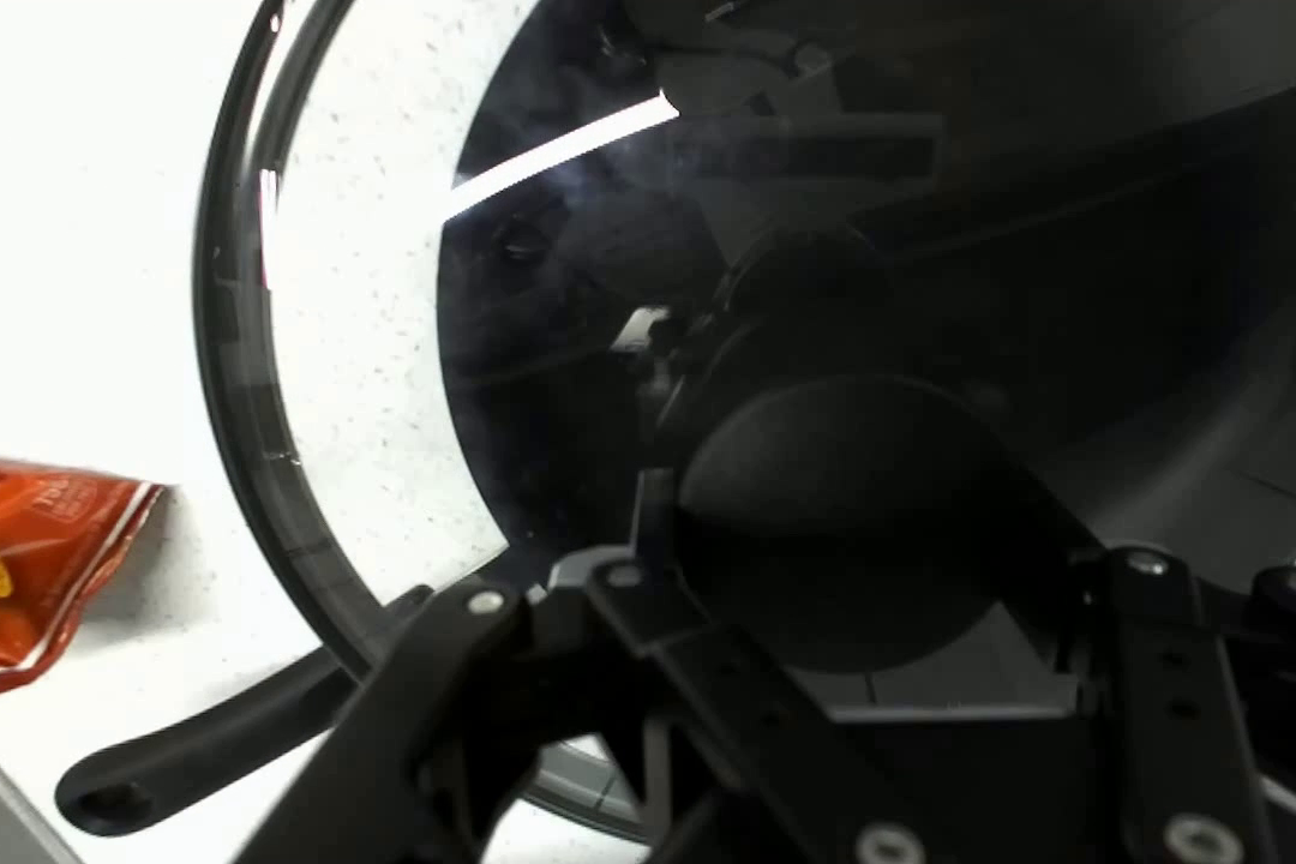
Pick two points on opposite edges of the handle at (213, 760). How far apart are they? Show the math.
Real size ≈ 2.5 cm
Opposite edges: (193, 716), (225, 785)
Size in pixels = √((225 − 193)² + (785 − 716)²) = 76 px
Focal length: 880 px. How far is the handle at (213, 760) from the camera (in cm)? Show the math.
Depth = focal length × real size / size in pixels = 880 × 2.5 / 76 = 28.9 cm
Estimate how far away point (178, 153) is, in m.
0.286
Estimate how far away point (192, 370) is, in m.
0.320
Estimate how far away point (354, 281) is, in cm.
30.3
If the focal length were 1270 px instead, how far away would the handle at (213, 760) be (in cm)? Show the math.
Depth = focal length × real size / size in pixels = 1270 × 2.5 / 76 = 41.8 cm
